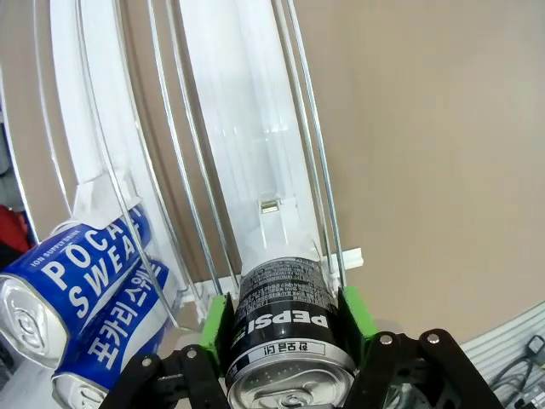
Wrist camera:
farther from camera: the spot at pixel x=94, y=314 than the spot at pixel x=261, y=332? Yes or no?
Yes
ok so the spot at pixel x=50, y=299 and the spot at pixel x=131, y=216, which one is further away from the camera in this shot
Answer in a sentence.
Comparing the spot at pixel x=50, y=299 with the spot at pixel x=131, y=216, the object at greater depth is the spot at pixel x=131, y=216.
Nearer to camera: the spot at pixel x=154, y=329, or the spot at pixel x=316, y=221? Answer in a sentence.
Looking at the spot at pixel x=154, y=329 and the spot at pixel x=316, y=221, what sits nearer the lens is the spot at pixel x=154, y=329.
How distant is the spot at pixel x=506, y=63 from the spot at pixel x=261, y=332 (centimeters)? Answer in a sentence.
The distance of the spot at pixel x=261, y=332 from the spot at pixel x=506, y=63 is about 30.7 cm.
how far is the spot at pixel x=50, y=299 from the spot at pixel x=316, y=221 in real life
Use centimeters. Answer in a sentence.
The real-world distance between the spot at pixel x=316, y=221 and the spot at pixel x=50, y=299 is approximately 18.6 cm.
